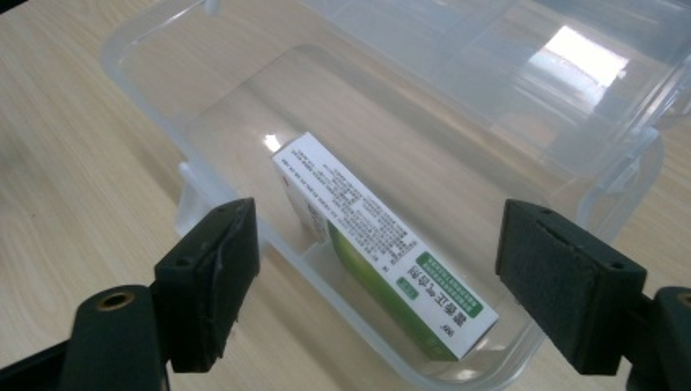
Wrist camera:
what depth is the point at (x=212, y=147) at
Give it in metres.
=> about 0.324 metres
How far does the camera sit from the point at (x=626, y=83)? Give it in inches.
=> about 13.0 inches
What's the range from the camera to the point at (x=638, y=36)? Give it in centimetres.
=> about 35.6 centimetres
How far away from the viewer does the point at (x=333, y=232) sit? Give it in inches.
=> about 7.4 inches
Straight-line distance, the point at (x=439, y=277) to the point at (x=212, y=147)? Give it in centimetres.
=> about 24.4 centimetres
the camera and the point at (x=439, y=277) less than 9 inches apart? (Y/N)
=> Y
